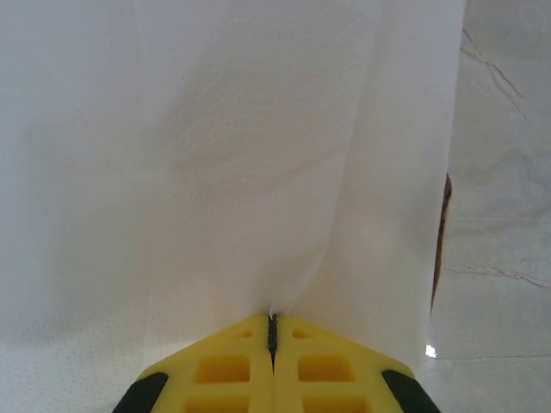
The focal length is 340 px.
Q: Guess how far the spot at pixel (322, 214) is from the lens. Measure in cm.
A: Approximately 12.8 centimeters.
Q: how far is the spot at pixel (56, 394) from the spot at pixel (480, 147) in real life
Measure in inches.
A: Roughly 7.4 inches in a straight line.
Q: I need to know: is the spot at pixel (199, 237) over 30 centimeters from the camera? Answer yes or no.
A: No
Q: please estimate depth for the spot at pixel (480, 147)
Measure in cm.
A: It's 11.9 centimeters away.
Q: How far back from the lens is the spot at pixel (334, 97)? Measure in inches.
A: Around 4.7 inches.
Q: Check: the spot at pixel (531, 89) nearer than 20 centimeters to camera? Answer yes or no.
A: Yes
